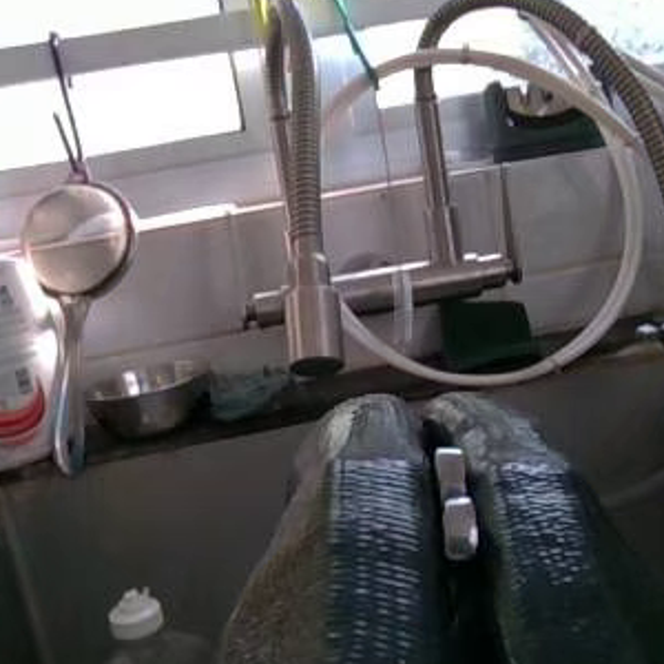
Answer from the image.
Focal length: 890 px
How much does the small steel bowl near (142, 401) measure along its longest side? [m] Leave out the unit.

0.075

Along the viewing direction, how far away is the small steel bowl near (142, 401)? [m] Leave out the unit.

0.569

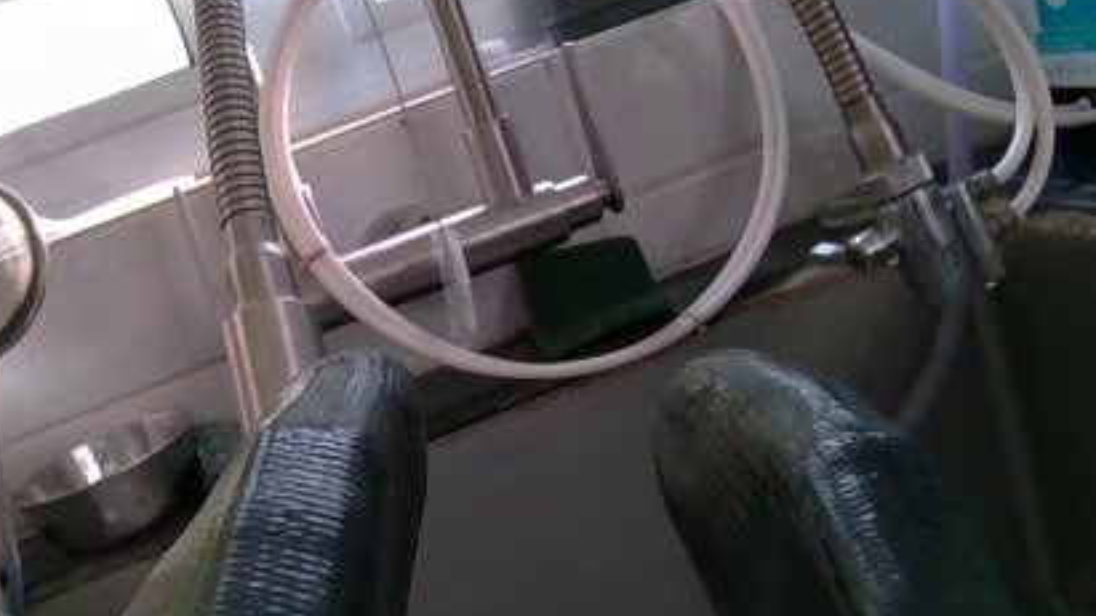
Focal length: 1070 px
Along the viewing direction, how far away is the small steel bowl near (126, 478)? [m] Leave out the unit.

0.456

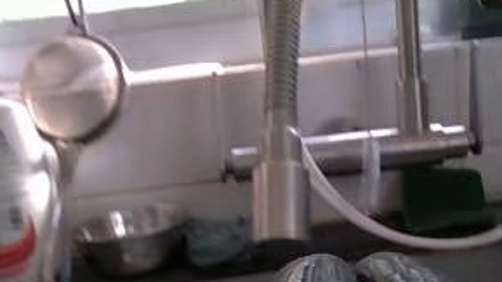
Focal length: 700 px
Along the viewing direction, how far away is the small steel bowl near (124, 242)? [m] Leave out the unit.

0.487

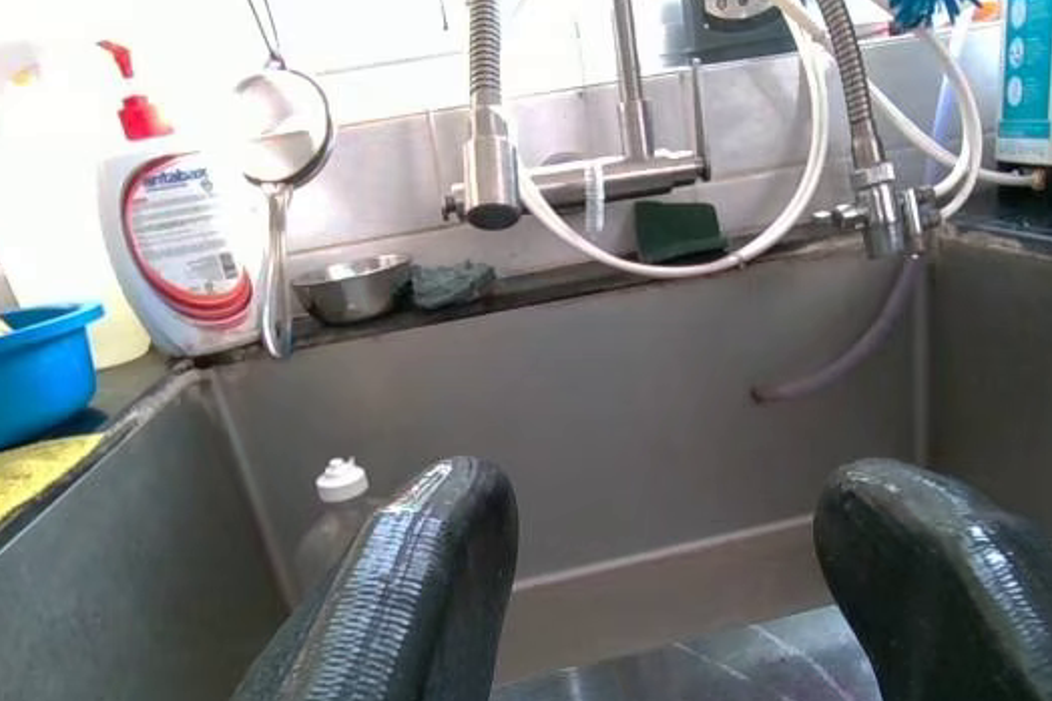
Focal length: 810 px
Along the viewing direction, how far away is the small steel bowl near (340, 294)? [m] Leave out the unit.

0.538

